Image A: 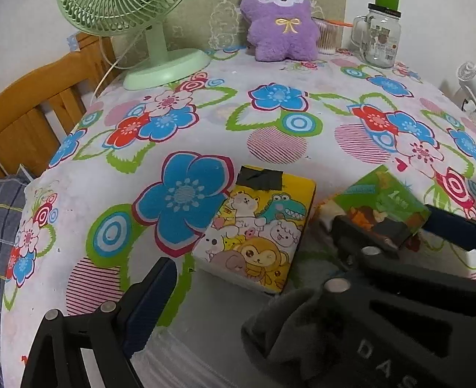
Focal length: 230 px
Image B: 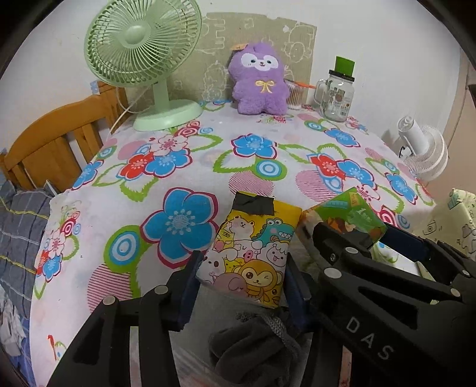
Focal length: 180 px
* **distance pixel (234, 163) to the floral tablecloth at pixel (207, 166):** 4 centimetres.
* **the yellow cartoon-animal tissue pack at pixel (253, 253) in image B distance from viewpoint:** 11 centimetres.
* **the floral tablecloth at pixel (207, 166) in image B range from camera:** 24 centimetres.
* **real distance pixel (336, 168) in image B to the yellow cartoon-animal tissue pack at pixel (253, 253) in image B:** 22 centimetres.
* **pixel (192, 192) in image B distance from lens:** 21 centimetres.
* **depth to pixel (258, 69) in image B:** 33 centimetres.
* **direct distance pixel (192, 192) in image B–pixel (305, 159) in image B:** 17 centimetres.
